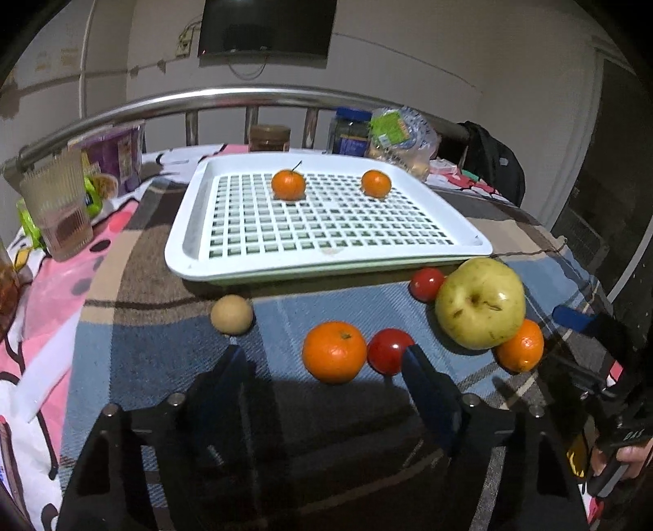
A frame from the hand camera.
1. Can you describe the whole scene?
A bed or similar surface with a metal rail is covered by a plaid cloth over a colourful patterned one. A white tray holding two small orange fruits sits on it, with more round fruit in front and jars, packets and a cup around the back and left. Dark gripper jaws reach in from below, and a dark screen hangs on the pale wall behind.
2. Which is closer: the black backpack located at x=496, y=163, the snack bag located at x=401, y=137?
The snack bag
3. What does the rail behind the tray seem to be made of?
It seems to be made of shiny metal.
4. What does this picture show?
A white slotted tray and several pieces of fruit sit on a plaid cloth, with a robot gripper reaching in from the bottom of the view.
